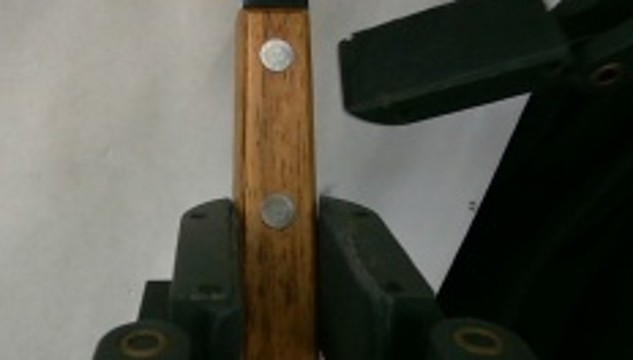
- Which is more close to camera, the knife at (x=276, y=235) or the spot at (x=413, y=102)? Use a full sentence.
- Between the knife at (x=276, y=235) and the spot at (x=413, y=102), the lens is nearest to the knife at (x=276, y=235).
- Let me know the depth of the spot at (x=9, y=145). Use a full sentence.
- The camera is separated from the spot at (x=9, y=145) by 150 millimetres.
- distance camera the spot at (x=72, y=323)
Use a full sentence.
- In camera coordinates, the spot at (x=72, y=323) has a depth of 148 millimetres.
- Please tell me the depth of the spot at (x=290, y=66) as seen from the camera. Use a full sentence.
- The spot at (x=290, y=66) lies at roughly 89 millimetres from the camera.
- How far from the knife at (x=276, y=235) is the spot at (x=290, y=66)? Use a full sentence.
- The spot at (x=290, y=66) and the knife at (x=276, y=235) are 25 millimetres apart.
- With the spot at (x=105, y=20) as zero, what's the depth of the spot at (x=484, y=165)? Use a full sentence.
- Depth-wise, the spot at (x=484, y=165) exceeds the spot at (x=105, y=20) by 28 millimetres.
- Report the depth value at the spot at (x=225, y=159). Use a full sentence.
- The distance from the camera to the spot at (x=225, y=159) is 168 millimetres.
